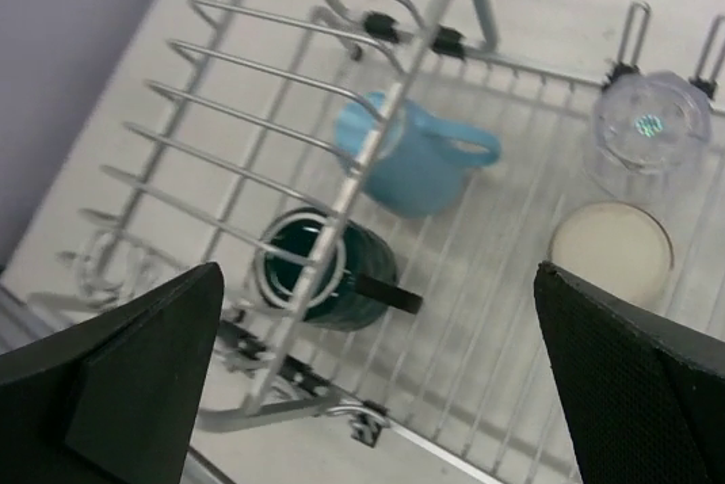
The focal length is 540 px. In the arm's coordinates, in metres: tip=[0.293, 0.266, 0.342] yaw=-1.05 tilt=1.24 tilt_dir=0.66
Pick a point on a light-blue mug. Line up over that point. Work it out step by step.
Light-blue mug: at (420, 168)
Going straight down, the gripper lands at: (525, 342)
Gap right in the image ≈ -0.048 m
Gap up in the image ≈ 0.114 m
Image right, in the arm's axes = (cos(yaw), sin(yaw)) = (cos(-1.05), sin(-1.05)) = (0.498, -0.867)
Image up, in the arm's axes = (-sin(yaw), cos(yaw)) = (0.867, 0.498)
Move = gap right * image right + gap up * image up = -0.048 * (0.498, -0.867) + 0.114 * (0.867, 0.498) = (0.075, 0.098) m
Goal = tip + move = (0.293, 0.266) + (0.075, 0.098) = (0.368, 0.364) m
Length of the move = sqrt(0.075^2 + 0.098^2) = 0.123 m
Already lined up (within 0.02 m)? 0.123 >= 0.02, so no
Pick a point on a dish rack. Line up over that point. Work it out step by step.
Dish rack: at (454, 376)
Going straight down, the gripper lands at: (525, 342)
Gap right in the image ≈ -0.061 m
Gap up in the image ≈ -0.025 m
Image right, in the arm's axes = (cos(yaw), sin(yaw)) = (cos(-1.05), sin(-1.05)) = (0.498, -0.867)
Image up, in the arm's axes = (-sin(yaw), cos(yaw)) = (0.867, 0.498)
Move = gap right * image right + gap up * image up = -0.061 * (0.498, -0.867) + (-0.025) * (0.867, 0.498) = (-0.052, 0.040) m
Goal = tip + move = (0.293, 0.266) + (-0.052, 0.040) = (0.241, 0.306) m
Length of the move = sqrt((-0.052)^2 + 0.040^2) = 0.066 m
Already lined up (within 0.02 m)? 0.066 >= 0.02, so no
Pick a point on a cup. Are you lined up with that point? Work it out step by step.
Cup: at (355, 292)
Going straight down, the gripper lands at: (525, 342)
Gap right in the image ≈ -0.096 m
Gap up in the image ≈ 0.028 m
Image right, in the arm's axes = (cos(yaw), sin(yaw)) = (cos(-1.05), sin(-1.05)) = (0.498, -0.867)
Image up, in the arm's axes = (-sin(yaw), cos(yaw)) = (0.867, 0.498)
Move = gap right * image right + gap up * image up = -0.096 * (0.498, -0.867) + 0.028 * (0.867, 0.498) = (-0.024, 0.097) m
Goal = tip + move = (0.293, 0.266) + (-0.024, 0.097) = (0.269, 0.363) m
Length of the move = sqrt((-0.024)^2 + 0.097^2) = 0.100 m
Lined up (within 0.02 m)? 0.100 >= 0.02, so no
